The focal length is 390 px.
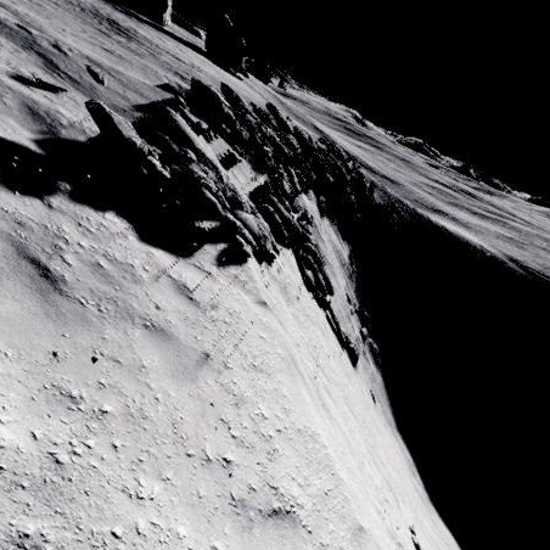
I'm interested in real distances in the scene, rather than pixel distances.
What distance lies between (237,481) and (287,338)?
12.9 ft

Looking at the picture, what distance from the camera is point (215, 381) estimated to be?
488cm

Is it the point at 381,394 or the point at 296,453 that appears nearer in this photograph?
the point at 296,453

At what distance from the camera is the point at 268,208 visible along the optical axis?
13.6 meters

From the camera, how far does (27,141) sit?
6.36m

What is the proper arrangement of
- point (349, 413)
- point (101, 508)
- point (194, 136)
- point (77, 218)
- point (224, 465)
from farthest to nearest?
1. point (349, 413)
2. point (194, 136)
3. point (77, 218)
4. point (224, 465)
5. point (101, 508)

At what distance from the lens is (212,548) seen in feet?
10.4

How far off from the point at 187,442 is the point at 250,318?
10.0 ft

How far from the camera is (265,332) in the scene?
266 inches

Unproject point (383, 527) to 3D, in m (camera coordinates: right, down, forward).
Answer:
(1.98, 4.59, 6.50)

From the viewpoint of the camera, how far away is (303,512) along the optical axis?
4242 mm

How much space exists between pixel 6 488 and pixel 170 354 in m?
2.32

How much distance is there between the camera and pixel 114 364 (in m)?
3.99

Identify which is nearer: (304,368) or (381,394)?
(304,368)

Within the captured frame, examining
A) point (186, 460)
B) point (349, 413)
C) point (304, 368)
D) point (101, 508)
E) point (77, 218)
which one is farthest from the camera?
point (349, 413)

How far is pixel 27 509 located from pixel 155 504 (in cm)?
101

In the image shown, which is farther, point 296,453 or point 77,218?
point 77,218

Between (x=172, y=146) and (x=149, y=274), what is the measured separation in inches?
155

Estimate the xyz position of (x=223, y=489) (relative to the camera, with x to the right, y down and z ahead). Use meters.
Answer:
(-0.52, 2.17, 3.73)

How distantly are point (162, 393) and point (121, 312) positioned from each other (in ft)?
3.71

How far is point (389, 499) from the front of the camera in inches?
358

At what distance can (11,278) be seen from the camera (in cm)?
392

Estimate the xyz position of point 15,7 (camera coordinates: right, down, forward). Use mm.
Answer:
(-8687, -8843, 14731)
